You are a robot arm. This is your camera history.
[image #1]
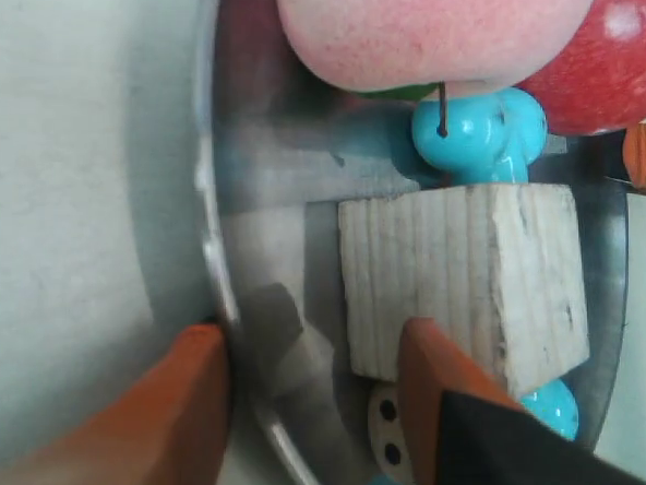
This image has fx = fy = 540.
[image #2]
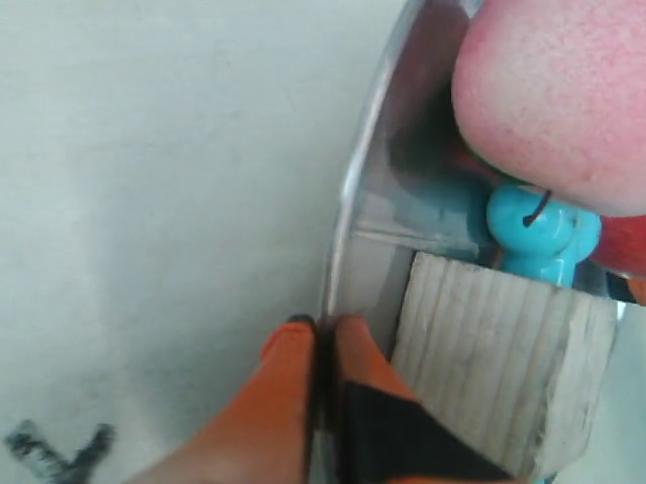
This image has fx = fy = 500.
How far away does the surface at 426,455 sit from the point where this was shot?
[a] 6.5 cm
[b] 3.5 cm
[a] 6.5 cm
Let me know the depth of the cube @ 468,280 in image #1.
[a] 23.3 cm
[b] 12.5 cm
[b] 12.5 cm
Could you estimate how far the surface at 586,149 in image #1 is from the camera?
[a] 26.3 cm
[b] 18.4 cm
[a] 26.3 cm
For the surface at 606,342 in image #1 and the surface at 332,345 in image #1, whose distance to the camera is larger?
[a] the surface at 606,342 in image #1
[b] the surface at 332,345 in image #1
[a] the surface at 606,342 in image #1
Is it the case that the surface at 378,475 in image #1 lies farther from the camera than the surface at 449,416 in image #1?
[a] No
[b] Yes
[b] Yes
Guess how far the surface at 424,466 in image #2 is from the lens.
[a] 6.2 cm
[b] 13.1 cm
[a] 6.2 cm
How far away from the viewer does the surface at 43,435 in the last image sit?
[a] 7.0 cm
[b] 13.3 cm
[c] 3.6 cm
[b] 13.3 cm
